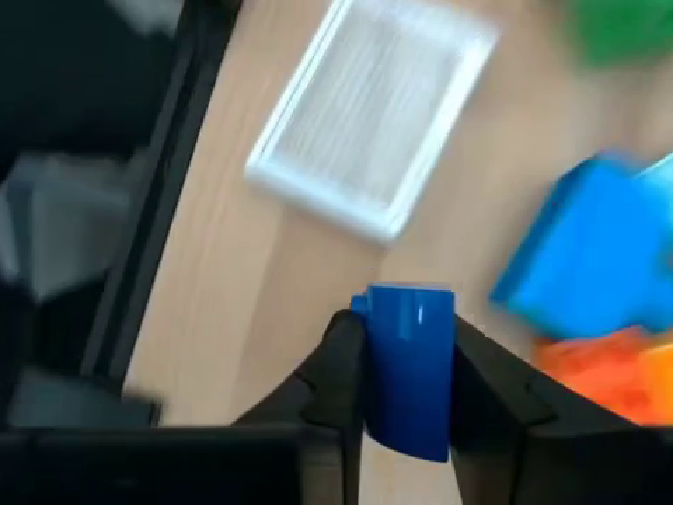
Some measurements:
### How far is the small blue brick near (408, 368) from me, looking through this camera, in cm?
8.1cm

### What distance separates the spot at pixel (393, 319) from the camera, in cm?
8.4cm

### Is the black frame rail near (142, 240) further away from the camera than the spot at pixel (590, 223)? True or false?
True

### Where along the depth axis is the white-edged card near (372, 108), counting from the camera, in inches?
6.8in

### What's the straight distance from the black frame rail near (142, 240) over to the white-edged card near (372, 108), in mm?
109mm

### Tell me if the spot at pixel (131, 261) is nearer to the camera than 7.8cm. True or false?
False

